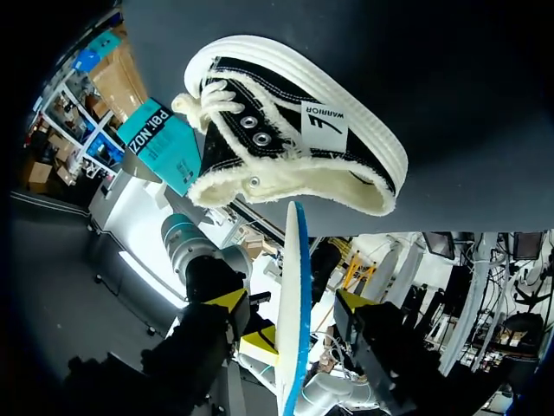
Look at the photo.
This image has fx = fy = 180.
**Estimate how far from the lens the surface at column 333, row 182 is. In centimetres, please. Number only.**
18.2

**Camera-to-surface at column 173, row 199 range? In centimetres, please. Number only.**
266.0

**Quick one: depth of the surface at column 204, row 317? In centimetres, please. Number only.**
6.6

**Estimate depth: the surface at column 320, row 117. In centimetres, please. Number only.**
10.7

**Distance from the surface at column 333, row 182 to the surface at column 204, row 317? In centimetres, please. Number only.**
16.5

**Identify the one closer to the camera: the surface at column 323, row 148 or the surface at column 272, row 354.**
surface at column 323, row 148

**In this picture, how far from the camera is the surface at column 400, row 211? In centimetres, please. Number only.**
20.5

